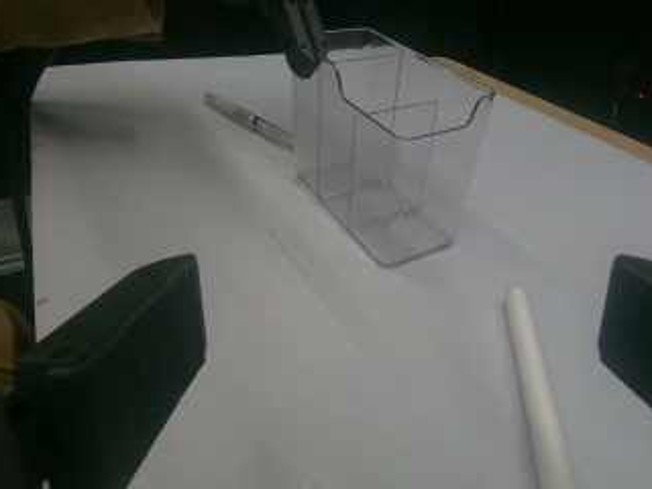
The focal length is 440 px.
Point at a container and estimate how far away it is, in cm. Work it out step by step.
Position in the image: (392, 115)
Endpoints: (295, 107), (465, 192)
Apparent size = √((465 - 295)² + (192 - 107)²) = 190 px
Real size ≈ 12.7 cm
Distance from the camera = focal length · real size / apparent size = 440 · 12.7 / 190 = 29.4 cm
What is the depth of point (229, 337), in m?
0.217
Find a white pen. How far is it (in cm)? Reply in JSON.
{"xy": [272, 133], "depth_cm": 39.6}
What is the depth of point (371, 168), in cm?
24.3
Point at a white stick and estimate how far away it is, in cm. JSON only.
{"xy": [553, 463], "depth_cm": 17.2}
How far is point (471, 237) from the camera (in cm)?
30.4
